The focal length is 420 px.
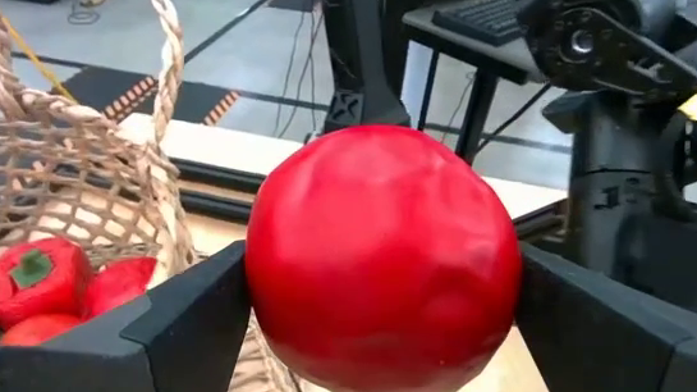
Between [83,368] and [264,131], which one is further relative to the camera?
[264,131]

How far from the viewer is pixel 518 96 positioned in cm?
252.6

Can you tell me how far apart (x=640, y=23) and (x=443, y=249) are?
0.194 metres

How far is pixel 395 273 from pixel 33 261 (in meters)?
0.342

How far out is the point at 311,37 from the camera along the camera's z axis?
2961 mm

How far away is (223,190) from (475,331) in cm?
46.7

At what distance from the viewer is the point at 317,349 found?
81mm

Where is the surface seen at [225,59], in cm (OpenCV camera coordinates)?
(-80.2, -88.8, 266.8)

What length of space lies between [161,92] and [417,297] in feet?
0.702

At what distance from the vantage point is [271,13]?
10.937ft

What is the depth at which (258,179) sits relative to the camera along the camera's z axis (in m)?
0.511

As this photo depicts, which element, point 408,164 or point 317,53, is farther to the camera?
point 317,53

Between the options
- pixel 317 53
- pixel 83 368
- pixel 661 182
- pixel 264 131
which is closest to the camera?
pixel 83 368

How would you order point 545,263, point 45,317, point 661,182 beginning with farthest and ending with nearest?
point 45,317 > point 661,182 > point 545,263

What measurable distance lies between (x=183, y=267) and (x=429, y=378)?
161 mm

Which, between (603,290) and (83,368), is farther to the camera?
(603,290)

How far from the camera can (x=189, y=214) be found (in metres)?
0.490

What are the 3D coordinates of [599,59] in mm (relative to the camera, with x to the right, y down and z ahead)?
(128, -69, 211)

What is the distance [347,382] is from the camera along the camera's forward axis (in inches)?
3.33

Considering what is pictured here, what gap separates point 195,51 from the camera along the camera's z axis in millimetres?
2696

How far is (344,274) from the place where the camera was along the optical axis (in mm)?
77

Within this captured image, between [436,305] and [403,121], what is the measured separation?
332 mm

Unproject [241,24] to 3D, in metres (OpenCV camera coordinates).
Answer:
(-0.820, -1.301, 3.115)
